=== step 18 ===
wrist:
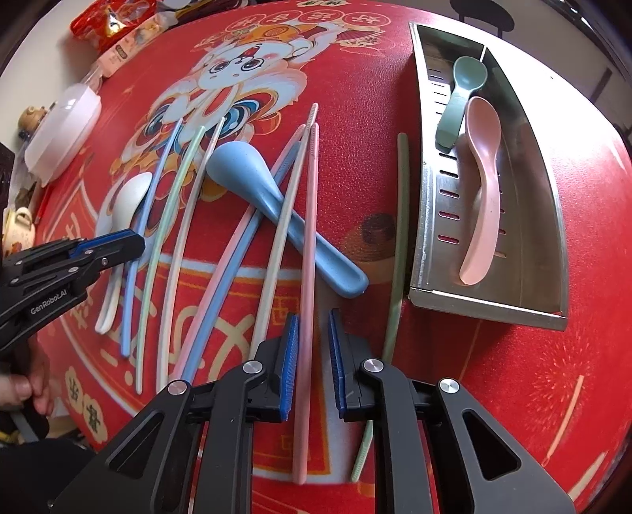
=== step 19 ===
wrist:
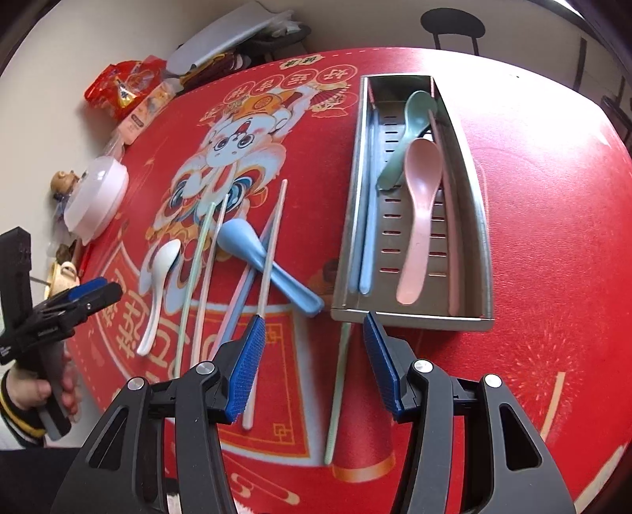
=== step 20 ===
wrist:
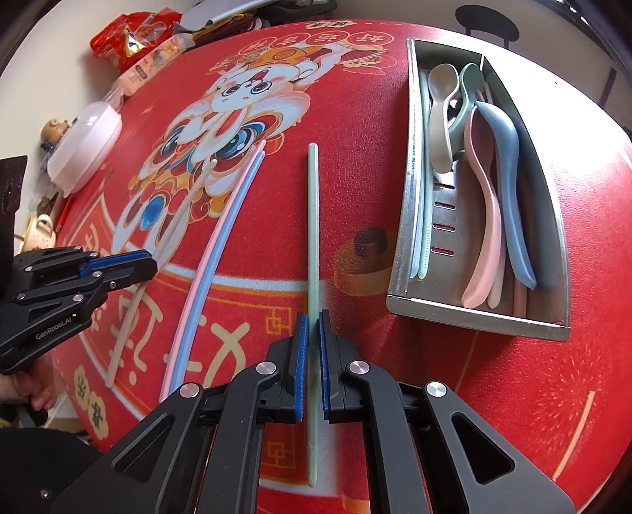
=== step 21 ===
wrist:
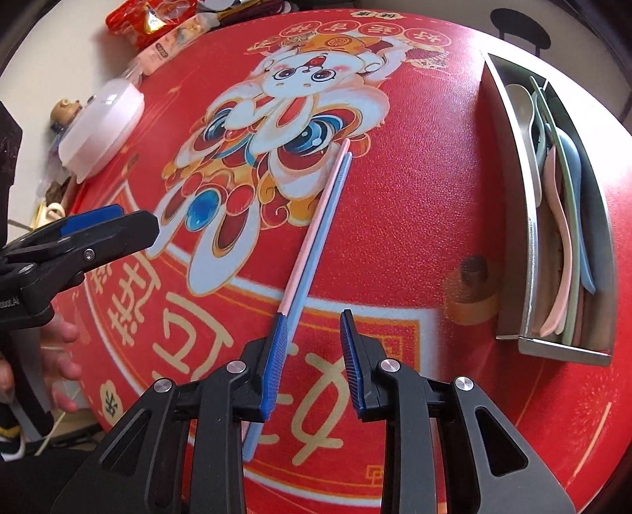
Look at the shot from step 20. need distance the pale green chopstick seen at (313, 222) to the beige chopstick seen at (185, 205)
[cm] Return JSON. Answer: {"result_cm": 12.3}
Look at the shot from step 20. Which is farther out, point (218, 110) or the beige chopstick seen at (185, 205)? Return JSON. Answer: {"result": "point (218, 110)"}
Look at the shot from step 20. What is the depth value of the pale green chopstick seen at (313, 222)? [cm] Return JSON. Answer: {"result_cm": 15.3}
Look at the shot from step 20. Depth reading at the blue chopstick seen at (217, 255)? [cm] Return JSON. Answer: {"result_cm": 16.1}
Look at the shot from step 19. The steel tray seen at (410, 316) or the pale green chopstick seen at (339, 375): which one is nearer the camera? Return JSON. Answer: {"result": "steel tray"}
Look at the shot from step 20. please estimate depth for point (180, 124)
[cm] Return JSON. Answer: {"result_cm": 25.6}
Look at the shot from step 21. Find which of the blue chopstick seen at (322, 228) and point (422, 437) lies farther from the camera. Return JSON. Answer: {"result": "blue chopstick seen at (322, 228)"}
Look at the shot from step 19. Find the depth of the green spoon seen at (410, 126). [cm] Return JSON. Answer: {"result_cm": 20.7}
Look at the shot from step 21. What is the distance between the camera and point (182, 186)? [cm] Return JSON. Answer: {"result_cm": 20.6}
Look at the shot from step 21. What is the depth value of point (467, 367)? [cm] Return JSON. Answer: {"result_cm": 11.1}
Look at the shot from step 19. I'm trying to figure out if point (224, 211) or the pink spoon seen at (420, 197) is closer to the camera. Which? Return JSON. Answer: {"result": "pink spoon seen at (420, 197)"}
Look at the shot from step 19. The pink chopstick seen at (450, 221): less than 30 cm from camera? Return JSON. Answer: {"result": true}
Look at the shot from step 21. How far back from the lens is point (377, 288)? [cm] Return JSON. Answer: {"result_cm": 13.8}
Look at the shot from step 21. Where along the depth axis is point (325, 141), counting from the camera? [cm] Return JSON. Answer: {"result_cm": 17.8}
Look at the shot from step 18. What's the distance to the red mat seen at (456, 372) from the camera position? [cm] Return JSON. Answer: {"result_cm": 11.1}
